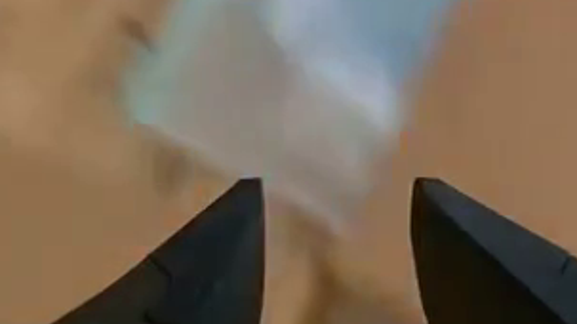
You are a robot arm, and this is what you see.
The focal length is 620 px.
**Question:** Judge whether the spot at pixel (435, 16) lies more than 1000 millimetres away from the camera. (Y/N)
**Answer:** N

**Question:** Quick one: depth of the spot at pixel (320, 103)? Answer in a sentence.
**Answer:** From the look of it, the spot at pixel (320, 103) is 420 millimetres from the camera.

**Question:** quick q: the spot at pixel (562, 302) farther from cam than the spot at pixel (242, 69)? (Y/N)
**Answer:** N

